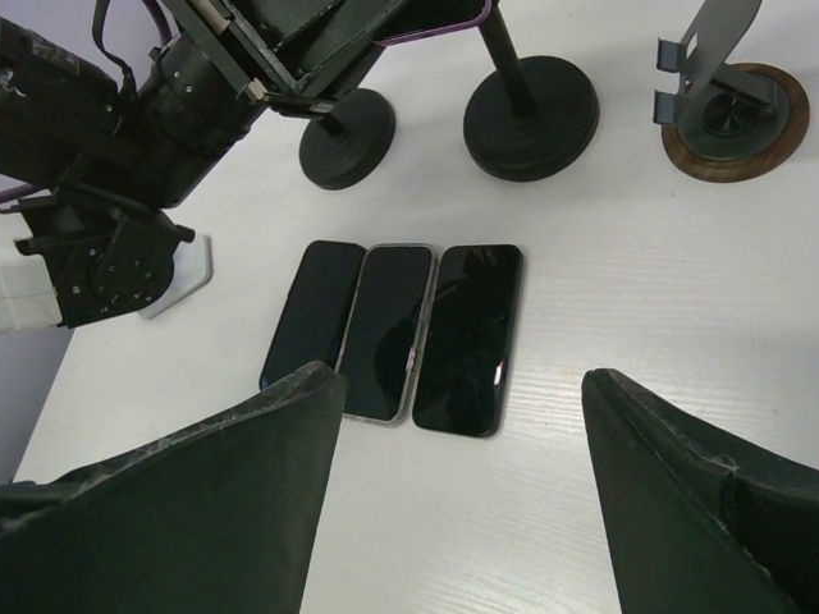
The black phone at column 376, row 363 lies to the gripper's left.
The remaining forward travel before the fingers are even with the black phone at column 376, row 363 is 16.9 cm.
